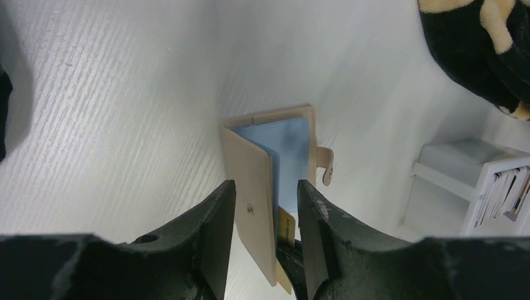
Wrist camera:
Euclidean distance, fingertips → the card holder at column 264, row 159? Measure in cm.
1.5 centimetres.

